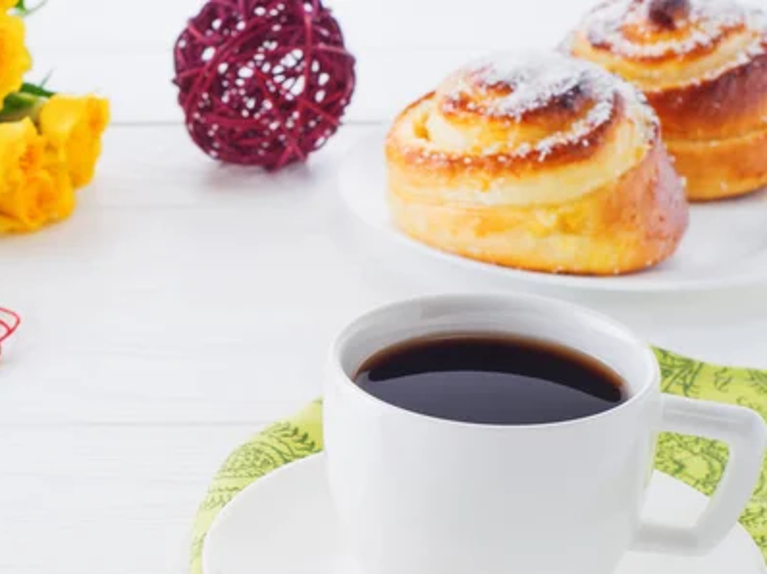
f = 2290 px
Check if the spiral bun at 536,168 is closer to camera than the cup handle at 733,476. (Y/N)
N
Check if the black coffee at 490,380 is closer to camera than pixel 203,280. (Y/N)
Y
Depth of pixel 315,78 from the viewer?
approximately 87.2 cm
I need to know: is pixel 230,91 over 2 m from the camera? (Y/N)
N
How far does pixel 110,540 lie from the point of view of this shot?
approximately 64.0 cm
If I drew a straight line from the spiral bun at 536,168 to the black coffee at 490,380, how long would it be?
approximately 20.5 cm
